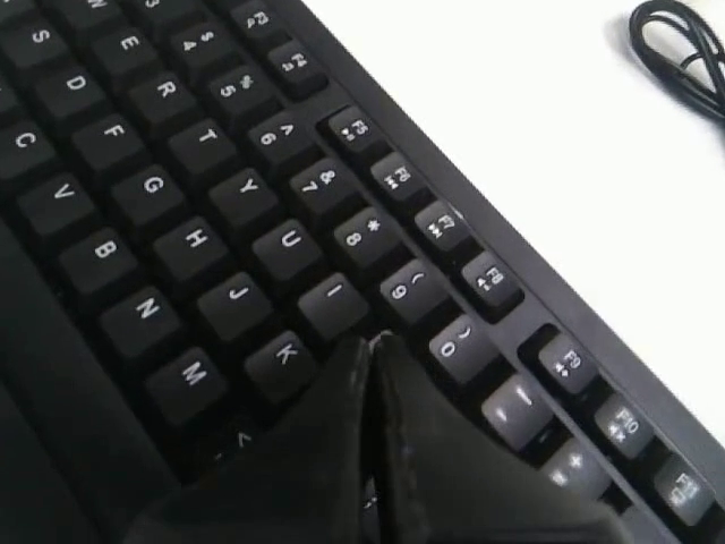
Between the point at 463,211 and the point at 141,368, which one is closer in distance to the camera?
the point at 141,368

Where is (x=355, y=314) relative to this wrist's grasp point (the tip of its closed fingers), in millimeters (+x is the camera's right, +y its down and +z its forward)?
(-3, -17, 20)

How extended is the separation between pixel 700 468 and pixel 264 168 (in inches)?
5.34

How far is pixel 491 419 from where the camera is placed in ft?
0.440

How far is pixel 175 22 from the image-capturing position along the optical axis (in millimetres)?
168

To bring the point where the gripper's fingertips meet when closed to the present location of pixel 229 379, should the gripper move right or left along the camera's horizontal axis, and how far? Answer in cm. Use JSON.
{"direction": "left", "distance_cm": 3.2}

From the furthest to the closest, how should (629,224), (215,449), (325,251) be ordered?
(629,224)
(325,251)
(215,449)

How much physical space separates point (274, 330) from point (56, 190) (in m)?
0.065

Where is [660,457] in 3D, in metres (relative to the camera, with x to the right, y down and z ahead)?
(0.073, 0.051, 0.137)

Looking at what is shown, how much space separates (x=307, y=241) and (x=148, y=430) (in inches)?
2.26

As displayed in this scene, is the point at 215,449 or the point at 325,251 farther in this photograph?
the point at 325,251

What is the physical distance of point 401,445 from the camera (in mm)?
73

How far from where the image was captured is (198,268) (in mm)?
139

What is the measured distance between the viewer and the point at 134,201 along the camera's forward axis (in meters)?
0.143

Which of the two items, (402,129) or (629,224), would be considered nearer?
(402,129)

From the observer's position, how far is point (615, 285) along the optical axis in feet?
0.607

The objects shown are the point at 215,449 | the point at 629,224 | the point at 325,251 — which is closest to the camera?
the point at 215,449

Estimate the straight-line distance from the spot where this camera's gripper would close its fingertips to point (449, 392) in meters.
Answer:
0.026

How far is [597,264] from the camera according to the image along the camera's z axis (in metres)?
0.187

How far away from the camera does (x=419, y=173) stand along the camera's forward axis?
162 millimetres

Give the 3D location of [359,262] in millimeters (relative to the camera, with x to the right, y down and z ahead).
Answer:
(-1, 3, 145)

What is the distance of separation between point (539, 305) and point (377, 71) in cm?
10.5

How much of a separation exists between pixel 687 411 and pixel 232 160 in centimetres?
13.7

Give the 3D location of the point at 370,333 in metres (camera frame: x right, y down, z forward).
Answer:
(0.002, 0.021, 0.140)

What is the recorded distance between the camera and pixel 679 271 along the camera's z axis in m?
0.192

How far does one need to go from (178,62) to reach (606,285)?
0.493 feet

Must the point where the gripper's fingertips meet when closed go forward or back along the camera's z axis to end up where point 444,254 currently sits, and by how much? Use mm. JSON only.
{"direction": "forward", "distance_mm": 29}
